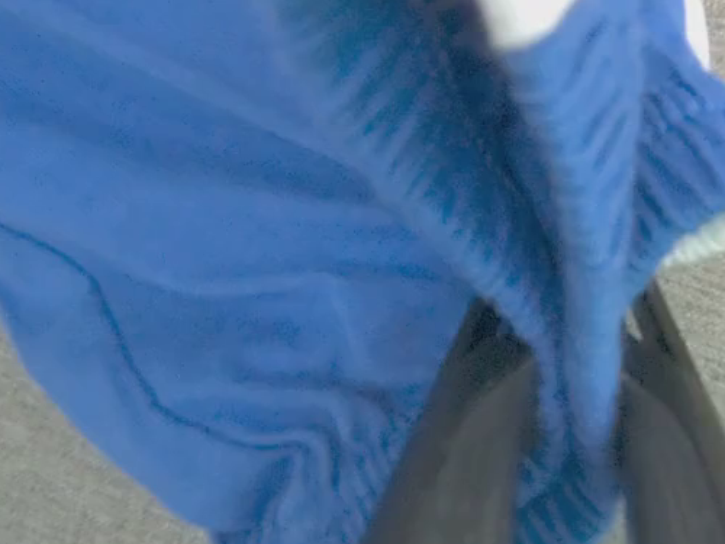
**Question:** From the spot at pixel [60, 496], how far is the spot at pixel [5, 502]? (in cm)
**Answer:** 1.2 cm or so.

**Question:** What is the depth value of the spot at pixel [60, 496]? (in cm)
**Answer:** It's about 16.1 cm away.

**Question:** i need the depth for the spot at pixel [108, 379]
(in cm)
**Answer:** 14.1 cm.

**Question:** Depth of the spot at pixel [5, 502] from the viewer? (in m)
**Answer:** Maybe 0.166 m.

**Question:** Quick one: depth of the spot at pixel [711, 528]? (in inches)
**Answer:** That's 2.3 in.

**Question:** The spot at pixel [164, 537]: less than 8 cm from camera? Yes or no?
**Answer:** No

